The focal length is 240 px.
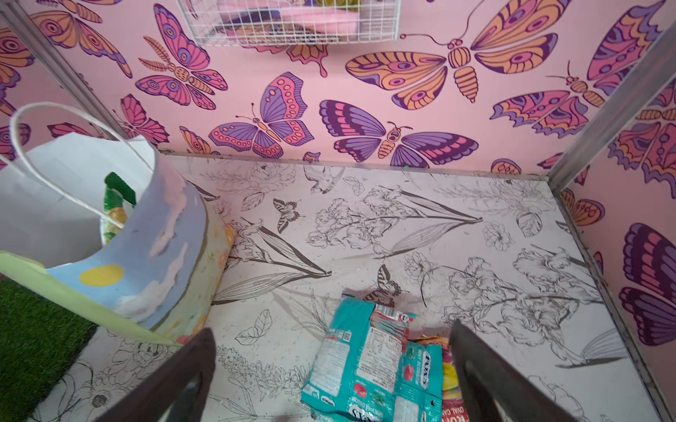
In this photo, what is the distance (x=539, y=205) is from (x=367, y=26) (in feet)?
1.67

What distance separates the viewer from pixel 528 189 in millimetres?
541

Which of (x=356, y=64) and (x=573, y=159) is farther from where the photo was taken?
(x=573, y=159)

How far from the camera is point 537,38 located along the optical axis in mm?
402

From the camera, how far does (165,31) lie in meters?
0.49

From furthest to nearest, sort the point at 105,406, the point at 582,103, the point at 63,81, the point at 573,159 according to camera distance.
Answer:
the point at 63,81 → the point at 573,159 → the point at 582,103 → the point at 105,406

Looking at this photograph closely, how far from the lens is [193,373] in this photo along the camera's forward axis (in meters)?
0.08

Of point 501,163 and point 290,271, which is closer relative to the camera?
point 290,271

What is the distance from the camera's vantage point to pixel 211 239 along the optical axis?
386 millimetres

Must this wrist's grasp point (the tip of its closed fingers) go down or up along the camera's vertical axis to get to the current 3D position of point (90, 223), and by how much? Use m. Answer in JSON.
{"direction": "up", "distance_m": 0.024}

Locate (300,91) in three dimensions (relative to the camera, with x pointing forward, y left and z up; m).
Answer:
(0.541, 0.071, 0.241)

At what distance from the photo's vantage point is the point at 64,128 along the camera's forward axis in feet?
2.00

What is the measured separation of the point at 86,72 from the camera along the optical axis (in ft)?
1.95

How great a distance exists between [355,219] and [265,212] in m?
0.21

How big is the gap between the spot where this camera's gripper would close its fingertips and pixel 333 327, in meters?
0.30

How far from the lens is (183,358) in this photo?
7.7 cm

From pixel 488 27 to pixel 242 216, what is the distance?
58.7 cm

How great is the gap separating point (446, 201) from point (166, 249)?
527 mm

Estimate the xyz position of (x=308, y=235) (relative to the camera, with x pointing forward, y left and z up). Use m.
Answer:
(0.514, 0.051, -0.060)

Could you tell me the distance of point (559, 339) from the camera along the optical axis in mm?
370

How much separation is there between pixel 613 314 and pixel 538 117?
369 mm

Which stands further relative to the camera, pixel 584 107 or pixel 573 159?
pixel 573 159

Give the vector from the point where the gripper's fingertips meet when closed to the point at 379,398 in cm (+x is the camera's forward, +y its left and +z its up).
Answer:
(19.1, -5.8, -16.7)

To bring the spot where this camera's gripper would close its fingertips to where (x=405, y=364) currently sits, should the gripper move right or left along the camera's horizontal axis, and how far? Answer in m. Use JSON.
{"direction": "right", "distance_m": 0.102}

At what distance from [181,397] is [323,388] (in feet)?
0.96

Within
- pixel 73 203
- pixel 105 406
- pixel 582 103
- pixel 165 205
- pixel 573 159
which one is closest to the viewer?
pixel 165 205

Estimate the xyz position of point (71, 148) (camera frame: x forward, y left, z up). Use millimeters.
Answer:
(319, 348, 71)
